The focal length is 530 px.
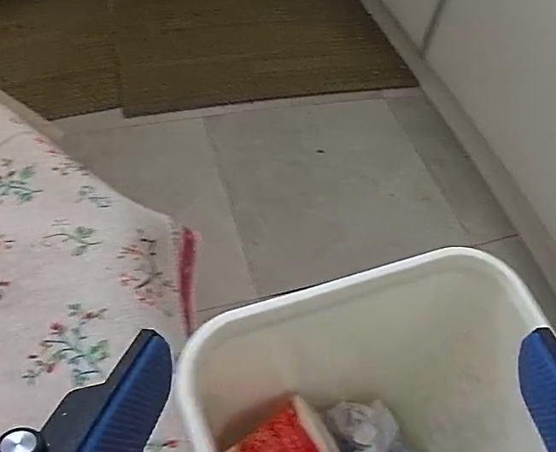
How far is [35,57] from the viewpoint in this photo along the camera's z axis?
769mm

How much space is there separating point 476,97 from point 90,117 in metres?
0.536

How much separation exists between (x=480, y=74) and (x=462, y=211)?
19.1cm

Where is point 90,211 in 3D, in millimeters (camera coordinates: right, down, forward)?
(-117, -8, 313)

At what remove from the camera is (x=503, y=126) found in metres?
0.611

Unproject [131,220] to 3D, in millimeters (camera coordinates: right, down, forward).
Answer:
(-92, -3, 321)

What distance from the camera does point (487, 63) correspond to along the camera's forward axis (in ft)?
2.016

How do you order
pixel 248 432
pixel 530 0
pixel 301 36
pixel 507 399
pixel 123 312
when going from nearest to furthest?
pixel 123 312 → pixel 507 399 → pixel 248 432 → pixel 530 0 → pixel 301 36

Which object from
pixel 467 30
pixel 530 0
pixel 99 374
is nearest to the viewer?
pixel 99 374

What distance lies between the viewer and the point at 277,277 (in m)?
0.605

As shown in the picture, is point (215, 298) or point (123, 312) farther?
point (215, 298)

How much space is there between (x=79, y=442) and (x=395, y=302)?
27.2 cm

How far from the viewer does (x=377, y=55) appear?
34.67 inches

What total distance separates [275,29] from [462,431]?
2.385 feet

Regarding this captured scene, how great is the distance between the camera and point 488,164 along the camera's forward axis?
709 millimetres

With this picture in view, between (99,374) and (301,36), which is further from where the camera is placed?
(301,36)

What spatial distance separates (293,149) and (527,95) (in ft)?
1.053

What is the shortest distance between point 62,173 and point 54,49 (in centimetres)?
56.9

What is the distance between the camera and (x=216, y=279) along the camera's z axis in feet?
1.944

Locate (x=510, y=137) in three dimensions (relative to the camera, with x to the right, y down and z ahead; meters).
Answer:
(0.287, -0.109, 0.604)

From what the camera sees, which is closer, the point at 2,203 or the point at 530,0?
the point at 2,203

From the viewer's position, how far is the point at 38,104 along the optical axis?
71.1cm

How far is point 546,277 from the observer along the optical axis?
63.4 cm
